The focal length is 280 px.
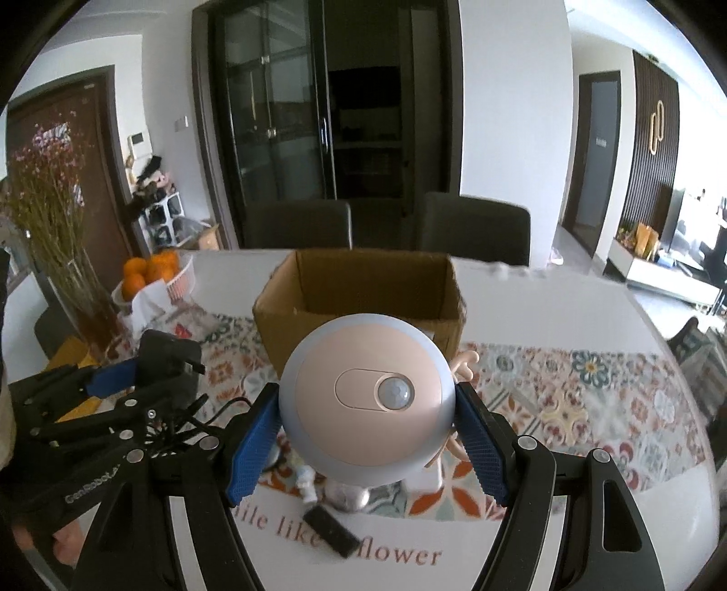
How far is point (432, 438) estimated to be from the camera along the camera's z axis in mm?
92

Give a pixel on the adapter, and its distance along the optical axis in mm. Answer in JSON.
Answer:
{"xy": [167, 363], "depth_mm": 135}

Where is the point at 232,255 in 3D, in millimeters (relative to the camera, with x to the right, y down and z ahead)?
(-413, -177, 778)

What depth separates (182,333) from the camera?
1.449ft

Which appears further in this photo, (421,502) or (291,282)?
(291,282)

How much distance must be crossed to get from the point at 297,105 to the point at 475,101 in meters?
0.97

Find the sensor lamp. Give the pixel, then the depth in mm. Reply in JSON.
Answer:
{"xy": [368, 395], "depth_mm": 92}

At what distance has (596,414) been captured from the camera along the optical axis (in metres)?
0.31

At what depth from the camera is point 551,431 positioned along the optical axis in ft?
1.01

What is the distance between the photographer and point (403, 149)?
1471mm

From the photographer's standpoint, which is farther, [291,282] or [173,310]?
[173,310]

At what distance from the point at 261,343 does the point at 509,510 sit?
48.8cm

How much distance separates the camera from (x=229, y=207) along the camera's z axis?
1.72 m

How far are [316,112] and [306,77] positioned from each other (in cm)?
23.8

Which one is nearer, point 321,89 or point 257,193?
point 321,89

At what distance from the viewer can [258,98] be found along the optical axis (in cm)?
123.0

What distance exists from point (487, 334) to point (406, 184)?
1.39 m

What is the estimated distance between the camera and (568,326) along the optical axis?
0.47m

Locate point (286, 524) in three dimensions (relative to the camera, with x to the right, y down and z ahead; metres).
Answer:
(-0.093, 0.241, 0.243)

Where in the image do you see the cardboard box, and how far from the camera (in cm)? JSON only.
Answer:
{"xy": [363, 286], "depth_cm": 44.8}
